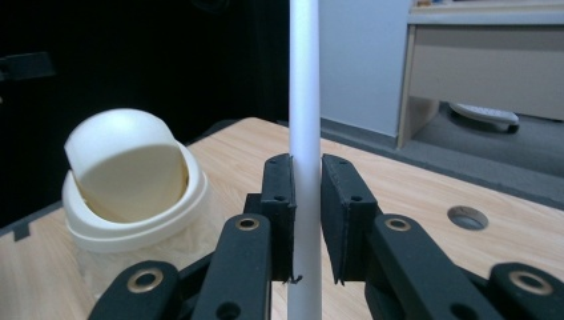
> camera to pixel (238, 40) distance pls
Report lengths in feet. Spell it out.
five feet
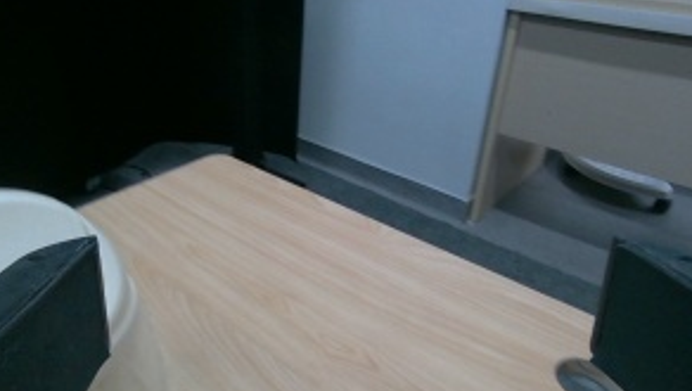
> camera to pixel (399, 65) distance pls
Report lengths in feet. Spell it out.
six feet
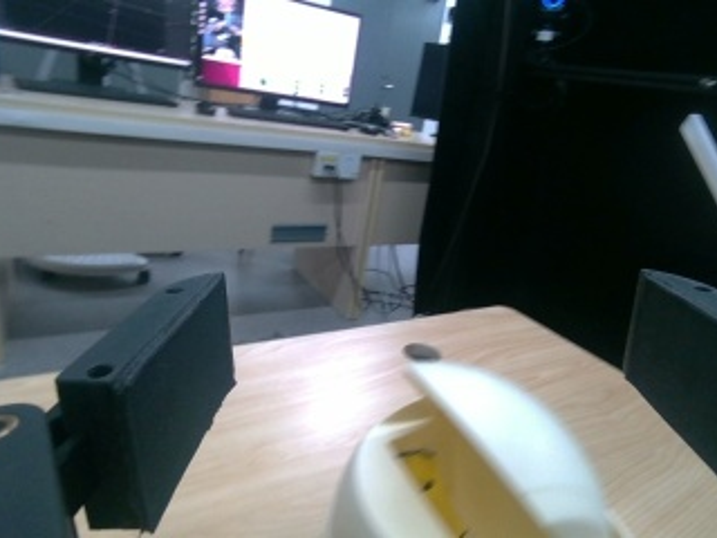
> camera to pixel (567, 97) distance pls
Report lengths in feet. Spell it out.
five feet
